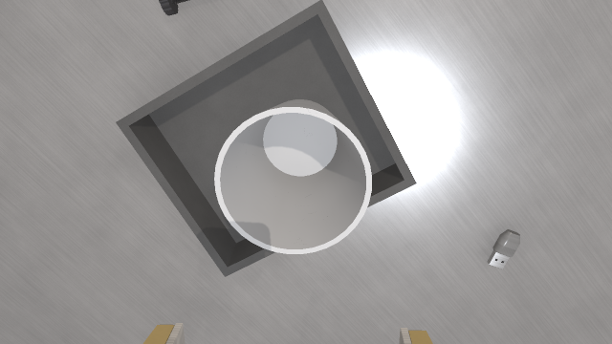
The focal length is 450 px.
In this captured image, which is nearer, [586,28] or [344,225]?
[344,225]

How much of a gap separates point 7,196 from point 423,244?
0.321m

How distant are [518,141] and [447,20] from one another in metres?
0.100

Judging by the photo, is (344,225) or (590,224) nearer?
(344,225)

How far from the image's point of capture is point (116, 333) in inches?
15.16

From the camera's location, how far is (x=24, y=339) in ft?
1.282

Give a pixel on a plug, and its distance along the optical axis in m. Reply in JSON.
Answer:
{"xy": [504, 248], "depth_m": 0.337}

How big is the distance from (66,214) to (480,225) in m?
0.317

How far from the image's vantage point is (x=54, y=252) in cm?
36.1

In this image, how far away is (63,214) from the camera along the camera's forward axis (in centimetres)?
34.9

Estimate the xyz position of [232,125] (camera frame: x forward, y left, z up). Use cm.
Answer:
(31.8, 5.2, 3.3)

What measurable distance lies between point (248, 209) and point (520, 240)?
0.709 ft

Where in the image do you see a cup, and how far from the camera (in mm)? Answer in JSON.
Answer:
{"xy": [293, 179], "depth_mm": 320}

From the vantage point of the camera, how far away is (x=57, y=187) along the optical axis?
13.45 inches

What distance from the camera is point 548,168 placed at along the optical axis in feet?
1.065

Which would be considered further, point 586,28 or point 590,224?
point 590,224

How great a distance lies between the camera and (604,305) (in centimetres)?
36.1

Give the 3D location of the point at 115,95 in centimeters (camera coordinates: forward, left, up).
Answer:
(31.7, 13.4, 5.4)

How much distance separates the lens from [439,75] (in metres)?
0.305

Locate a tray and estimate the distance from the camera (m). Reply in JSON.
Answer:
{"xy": [247, 92], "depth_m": 0.310}
